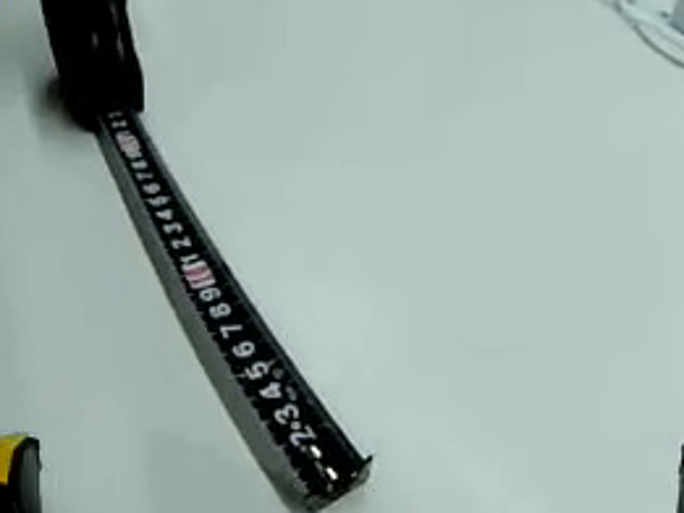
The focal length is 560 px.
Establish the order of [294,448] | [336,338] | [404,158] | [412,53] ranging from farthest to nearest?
[412,53], [404,158], [336,338], [294,448]

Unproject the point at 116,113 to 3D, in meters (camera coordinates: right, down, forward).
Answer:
(-0.122, -0.074, 0.275)

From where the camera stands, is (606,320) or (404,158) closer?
(606,320)

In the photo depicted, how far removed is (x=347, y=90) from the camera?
300 millimetres

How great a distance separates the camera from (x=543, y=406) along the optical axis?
193 mm

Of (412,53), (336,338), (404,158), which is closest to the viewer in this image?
(336,338)

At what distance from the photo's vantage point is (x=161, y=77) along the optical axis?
1.007ft

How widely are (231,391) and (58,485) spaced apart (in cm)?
7.4

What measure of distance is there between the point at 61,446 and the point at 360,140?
0.650 feet

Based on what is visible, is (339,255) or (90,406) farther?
(339,255)

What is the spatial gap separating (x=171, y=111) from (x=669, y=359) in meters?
0.275

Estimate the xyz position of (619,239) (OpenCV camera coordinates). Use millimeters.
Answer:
(131, -5, 240)

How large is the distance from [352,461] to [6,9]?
45.7cm

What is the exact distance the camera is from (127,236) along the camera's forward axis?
23.6 centimetres

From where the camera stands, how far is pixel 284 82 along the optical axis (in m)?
0.304

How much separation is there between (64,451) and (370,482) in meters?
0.109

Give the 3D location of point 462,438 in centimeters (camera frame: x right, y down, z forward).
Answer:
(4.2, 6.5, 18.6)

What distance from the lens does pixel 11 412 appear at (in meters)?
0.183

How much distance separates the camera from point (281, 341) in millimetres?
209

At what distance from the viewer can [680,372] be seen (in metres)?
0.197

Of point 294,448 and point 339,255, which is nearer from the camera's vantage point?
point 294,448

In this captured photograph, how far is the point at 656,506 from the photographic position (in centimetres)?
16.6
